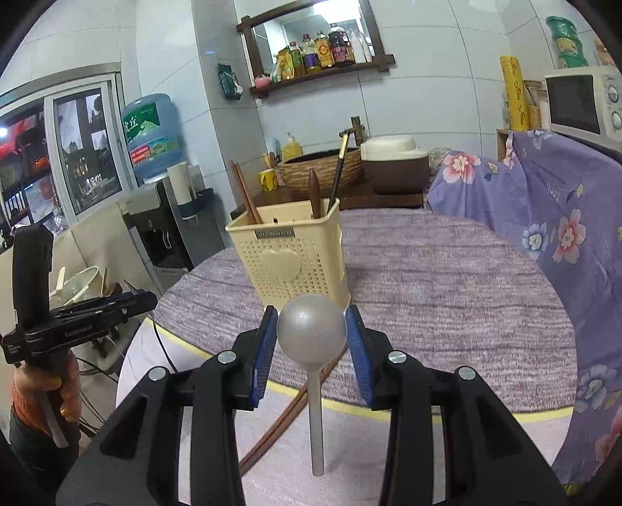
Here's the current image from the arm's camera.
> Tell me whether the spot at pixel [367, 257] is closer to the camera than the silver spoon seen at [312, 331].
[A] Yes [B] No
B
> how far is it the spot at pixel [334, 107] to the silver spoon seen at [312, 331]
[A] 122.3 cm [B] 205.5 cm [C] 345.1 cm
A
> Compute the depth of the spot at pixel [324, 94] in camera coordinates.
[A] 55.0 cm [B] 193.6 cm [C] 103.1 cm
C
